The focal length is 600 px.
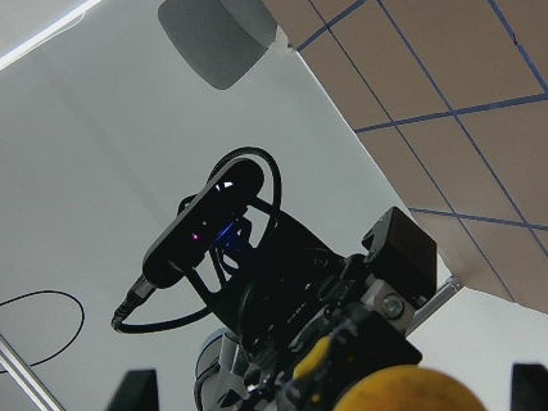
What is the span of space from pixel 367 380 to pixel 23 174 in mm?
2591

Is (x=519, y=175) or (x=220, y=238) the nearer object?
(x=220, y=238)

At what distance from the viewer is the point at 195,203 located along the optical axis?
0.333 meters

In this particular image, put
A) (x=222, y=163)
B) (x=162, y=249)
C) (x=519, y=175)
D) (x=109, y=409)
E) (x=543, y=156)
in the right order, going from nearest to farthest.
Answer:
(x=109, y=409) < (x=162, y=249) < (x=222, y=163) < (x=543, y=156) < (x=519, y=175)

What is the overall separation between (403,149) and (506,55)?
0.502m

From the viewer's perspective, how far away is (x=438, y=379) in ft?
0.467

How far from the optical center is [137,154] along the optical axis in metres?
2.563

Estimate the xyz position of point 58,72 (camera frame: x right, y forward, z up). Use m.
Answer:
(-0.899, 2.480, 0.555)

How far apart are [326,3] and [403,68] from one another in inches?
8.16

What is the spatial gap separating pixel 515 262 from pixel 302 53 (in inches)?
25.89

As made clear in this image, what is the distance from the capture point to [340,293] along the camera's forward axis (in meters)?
0.270

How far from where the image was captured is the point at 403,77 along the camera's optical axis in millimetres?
1044

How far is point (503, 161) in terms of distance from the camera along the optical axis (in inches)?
37.76

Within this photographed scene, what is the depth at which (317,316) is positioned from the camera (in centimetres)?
27.8

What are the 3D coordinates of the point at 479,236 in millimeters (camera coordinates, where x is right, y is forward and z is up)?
(427, 1240, -65)

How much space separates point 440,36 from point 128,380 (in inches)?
32.57

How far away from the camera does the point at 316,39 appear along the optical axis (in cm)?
125.5

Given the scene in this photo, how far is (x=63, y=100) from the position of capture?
2.495 m

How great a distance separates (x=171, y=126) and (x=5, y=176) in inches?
27.86

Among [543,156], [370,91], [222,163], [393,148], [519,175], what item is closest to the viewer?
[222,163]

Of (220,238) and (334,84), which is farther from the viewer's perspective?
(334,84)

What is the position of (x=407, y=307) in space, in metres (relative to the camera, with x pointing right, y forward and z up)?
(0.052, 0.234, -0.039)
